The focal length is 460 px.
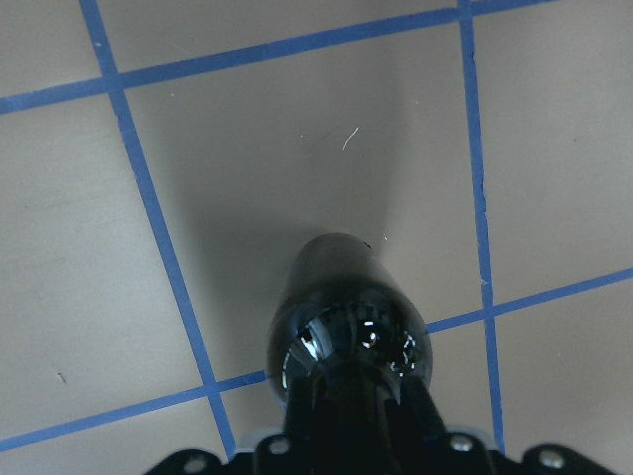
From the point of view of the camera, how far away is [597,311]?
0.415 metres

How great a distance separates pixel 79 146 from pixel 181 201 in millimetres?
73

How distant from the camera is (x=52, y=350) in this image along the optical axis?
343 mm

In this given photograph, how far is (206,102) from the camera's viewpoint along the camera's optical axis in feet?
1.015

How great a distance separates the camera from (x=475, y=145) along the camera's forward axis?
349 millimetres

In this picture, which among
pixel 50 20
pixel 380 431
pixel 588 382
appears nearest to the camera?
pixel 380 431

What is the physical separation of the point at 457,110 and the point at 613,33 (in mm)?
132

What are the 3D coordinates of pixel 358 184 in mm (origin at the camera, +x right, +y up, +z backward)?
(31, 39, -343)

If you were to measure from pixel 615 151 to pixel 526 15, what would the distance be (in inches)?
5.30

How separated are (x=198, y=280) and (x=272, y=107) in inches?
5.40

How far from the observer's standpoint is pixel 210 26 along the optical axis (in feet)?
0.972

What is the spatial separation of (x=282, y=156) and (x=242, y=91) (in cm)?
5.1

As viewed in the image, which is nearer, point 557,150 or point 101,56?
point 101,56

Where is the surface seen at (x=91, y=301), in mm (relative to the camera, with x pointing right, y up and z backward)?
(-163, -46, -337)

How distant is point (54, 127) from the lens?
299mm

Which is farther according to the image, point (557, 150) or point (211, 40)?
point (557, 150)

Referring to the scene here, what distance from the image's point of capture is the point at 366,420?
0.128 meters

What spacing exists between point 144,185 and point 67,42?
0.320 feet

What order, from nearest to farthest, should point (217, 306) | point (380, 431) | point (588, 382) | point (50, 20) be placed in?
point (380, 431) < point (50, 20) < point (217, 306) < point (588, 382)

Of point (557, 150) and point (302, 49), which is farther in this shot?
point (557, 150)

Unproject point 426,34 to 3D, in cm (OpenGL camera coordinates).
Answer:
(7.6, 14.1, -31.9)

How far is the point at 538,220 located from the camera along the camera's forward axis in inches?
14.83

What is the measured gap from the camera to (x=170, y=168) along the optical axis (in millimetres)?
318
